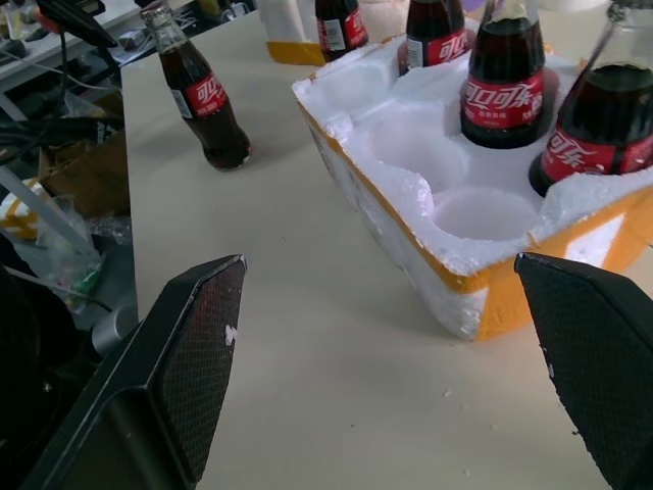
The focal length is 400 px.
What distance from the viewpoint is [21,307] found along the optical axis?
325mm

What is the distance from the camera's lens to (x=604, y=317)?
69 millimetres

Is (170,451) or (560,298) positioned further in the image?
(560,298)

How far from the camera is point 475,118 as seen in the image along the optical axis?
0.889 ft

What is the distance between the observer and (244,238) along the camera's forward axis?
0.381 meters

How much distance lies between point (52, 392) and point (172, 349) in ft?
1.157

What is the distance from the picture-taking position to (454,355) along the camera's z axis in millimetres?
255

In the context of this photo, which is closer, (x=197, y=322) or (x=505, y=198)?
(x=197, y=322)

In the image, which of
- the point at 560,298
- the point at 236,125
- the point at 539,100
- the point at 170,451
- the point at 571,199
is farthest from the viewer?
the point at 236,125

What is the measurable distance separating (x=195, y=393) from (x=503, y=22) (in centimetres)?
25.9

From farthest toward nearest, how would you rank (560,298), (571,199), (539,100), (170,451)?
(539,100)
(571,199)
(560,298)
(170,451)

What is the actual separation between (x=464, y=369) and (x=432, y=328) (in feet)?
0.111

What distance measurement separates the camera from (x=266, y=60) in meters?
0.625

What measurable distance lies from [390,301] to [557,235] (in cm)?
12.8

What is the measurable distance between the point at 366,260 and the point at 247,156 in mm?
221

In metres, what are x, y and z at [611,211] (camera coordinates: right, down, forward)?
(0.142, -0.016, 0.194)

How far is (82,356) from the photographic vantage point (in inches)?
16.19

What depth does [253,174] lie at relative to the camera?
17.53 inches

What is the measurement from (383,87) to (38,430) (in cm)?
38.7

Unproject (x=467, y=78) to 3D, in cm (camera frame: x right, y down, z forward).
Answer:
(10.6, -12.1, 28.9)

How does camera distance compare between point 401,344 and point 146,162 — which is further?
point 146,162

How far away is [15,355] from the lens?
304 millimetres

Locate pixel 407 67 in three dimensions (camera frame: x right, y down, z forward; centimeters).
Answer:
(7.3, -14.9, 33.8)
